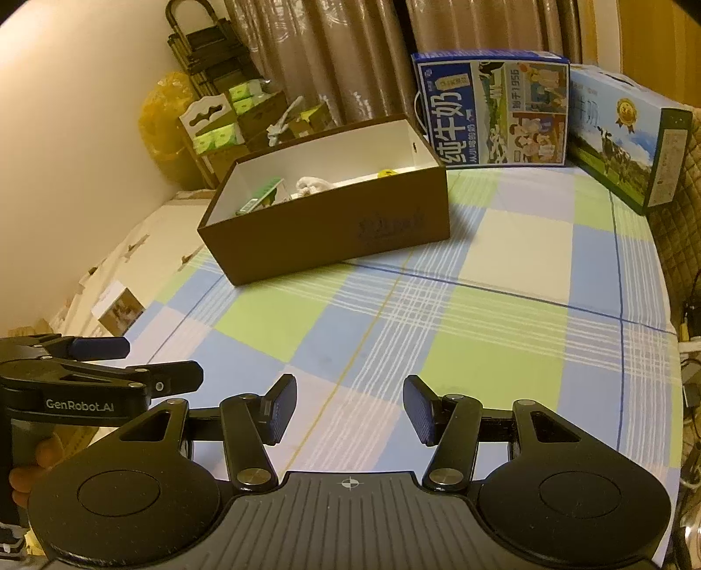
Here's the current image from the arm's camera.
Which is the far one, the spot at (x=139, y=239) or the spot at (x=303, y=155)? the spot at (x=139, y=239)
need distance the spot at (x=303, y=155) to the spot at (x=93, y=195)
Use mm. 1477 millimeters
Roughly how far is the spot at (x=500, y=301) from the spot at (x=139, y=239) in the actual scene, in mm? 1706 millimeters
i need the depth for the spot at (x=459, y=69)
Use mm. 423 millimeters
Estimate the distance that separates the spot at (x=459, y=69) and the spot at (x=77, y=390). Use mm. 610 millimeters
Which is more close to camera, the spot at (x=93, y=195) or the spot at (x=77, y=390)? the spot at (x=77, y=390)
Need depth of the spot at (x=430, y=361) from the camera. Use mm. 338 millimeters
